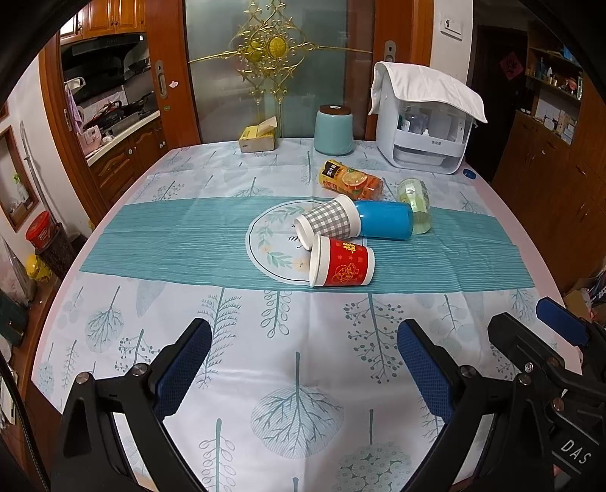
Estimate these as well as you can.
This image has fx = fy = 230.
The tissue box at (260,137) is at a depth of 602 millimetres.
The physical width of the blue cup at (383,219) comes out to 60 millimetres.
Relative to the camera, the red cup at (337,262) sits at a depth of 283 millimetres.
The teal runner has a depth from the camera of 385 millimetres.
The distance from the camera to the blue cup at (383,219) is 349 millimetres.
